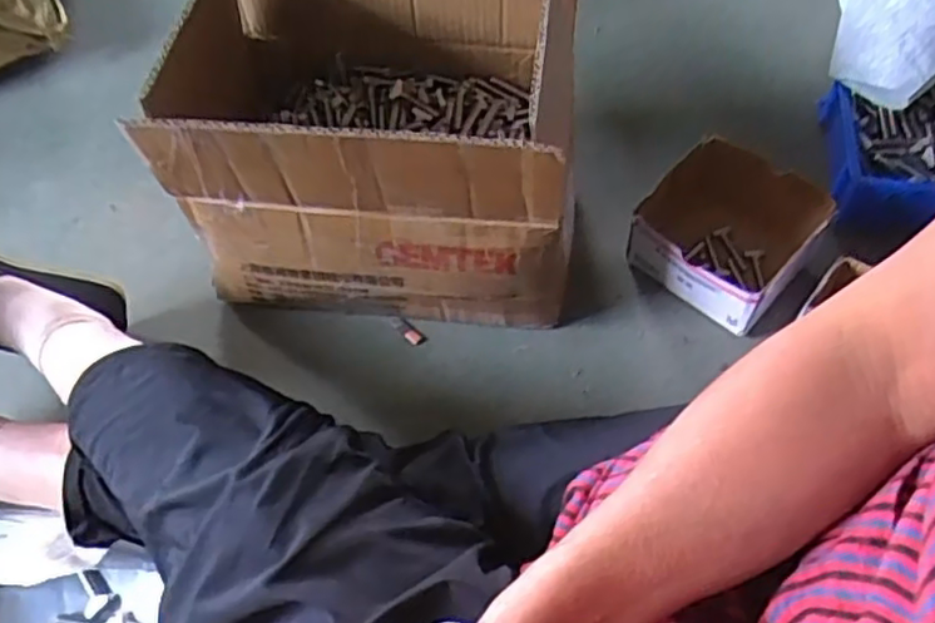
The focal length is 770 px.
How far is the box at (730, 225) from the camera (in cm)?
76.9
